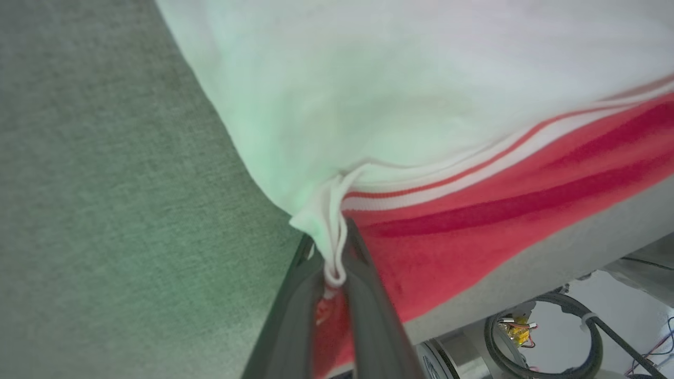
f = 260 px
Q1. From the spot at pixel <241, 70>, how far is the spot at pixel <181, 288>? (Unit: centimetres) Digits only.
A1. 7.6

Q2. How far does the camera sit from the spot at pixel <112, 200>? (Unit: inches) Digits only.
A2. 2.8

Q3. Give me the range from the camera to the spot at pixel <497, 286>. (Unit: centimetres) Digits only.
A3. 15.0

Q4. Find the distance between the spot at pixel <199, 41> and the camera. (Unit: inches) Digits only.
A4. 2.4

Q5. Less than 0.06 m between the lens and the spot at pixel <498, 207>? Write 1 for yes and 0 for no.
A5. 0

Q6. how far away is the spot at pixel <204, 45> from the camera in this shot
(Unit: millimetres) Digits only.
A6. 61

